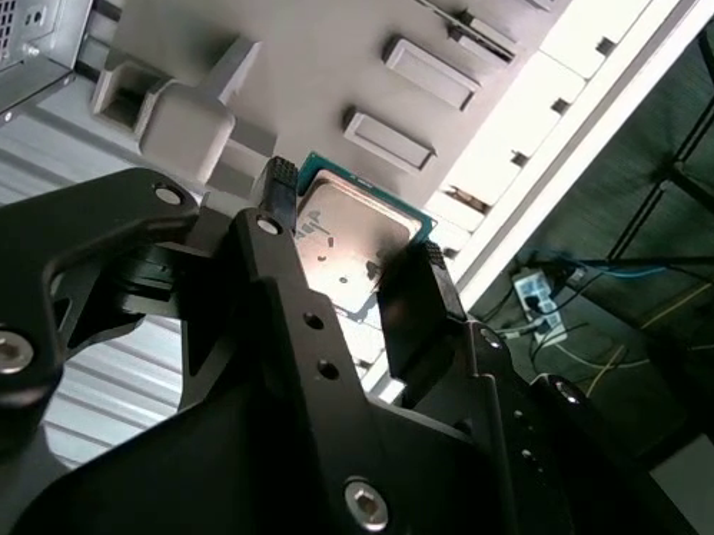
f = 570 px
### Estimate how far the surface at column 315, row 200 lies from the surface at column 618, row 316 in the physical scene. Measure in centimetres.
Roughly 150.5 centimetres.

### How far away does the surface at column 414, row 176 sit from the point where this was shot in centimetres?
I'd say 37.2 centimetres.

### Is the surface at column 345, row 42 nearer the camera than the surface at column 618, row 316 is? Return a boolean.
True

### How far off is the surface at column 345, row 42 from the surface at column 510, row 295 in centimetres?
Roughly 121.2 centimetres in a straight line.

### i need the depth for the surface at column 455, row 76
Measure in centimetres.
That's 33.0 centimetres.

### camera distance: the surface at column 125, row 356 less than the surface at column 315, row 200? Return a boolean.
False

